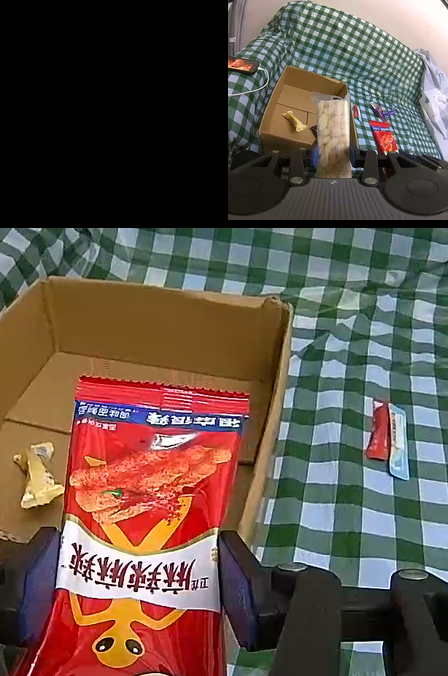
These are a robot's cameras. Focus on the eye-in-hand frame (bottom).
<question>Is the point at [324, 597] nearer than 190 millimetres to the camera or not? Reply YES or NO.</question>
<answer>YES.</answer>
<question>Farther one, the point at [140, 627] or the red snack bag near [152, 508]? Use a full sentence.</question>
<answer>Comparing the red snack bag near [152, 508] and the point at [140, 627], the more distant object is the red snack bag near [152, 508].</answer>
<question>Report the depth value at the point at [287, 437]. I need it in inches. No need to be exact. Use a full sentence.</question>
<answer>Along the camera's viewing axis, the point at [287, 437] is 23 inches out.</answer>
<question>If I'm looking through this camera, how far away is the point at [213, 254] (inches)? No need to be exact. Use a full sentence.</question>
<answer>In camera coordinates, the point at [213, 254] has a depth of 32 inches.</answer>
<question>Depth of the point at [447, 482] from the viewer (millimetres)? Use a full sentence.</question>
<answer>The point at [447, 482] has a depth from the camera of 533 millimetres.</answer>
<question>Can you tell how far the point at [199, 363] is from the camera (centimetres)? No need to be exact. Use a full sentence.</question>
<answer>The point at [199, 363] lies at roughly 60 centimetres from the camera.</answer>
